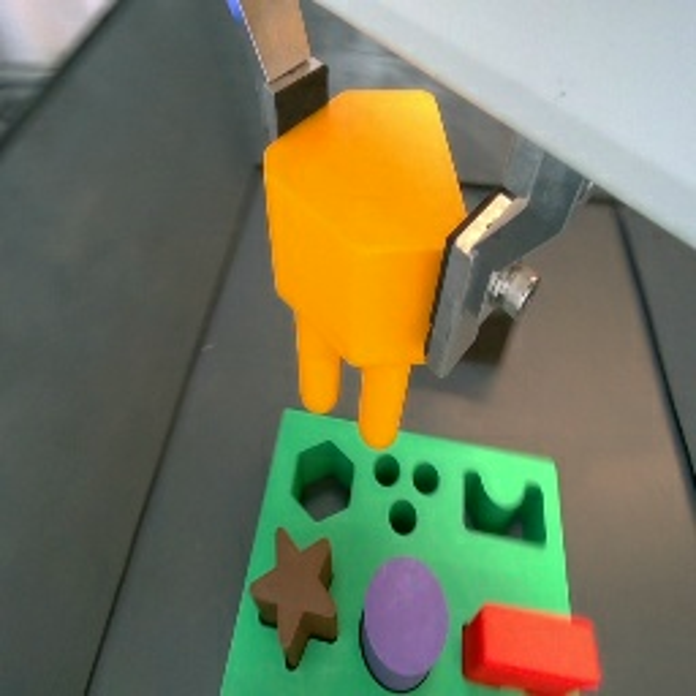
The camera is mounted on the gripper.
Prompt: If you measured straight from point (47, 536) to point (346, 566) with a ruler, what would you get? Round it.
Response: I'd say 23 cm.

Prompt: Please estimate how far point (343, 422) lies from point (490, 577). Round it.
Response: The distance is about 14 cm.

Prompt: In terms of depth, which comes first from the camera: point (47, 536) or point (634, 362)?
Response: Looks like point (47, 536).

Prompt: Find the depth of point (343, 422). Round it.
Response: Roughly 37 cm from the viewpoint.

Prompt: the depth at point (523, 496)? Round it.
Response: Roughly 35 cm from the viewpoint.

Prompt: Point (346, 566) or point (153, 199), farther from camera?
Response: It's point (153, 199).

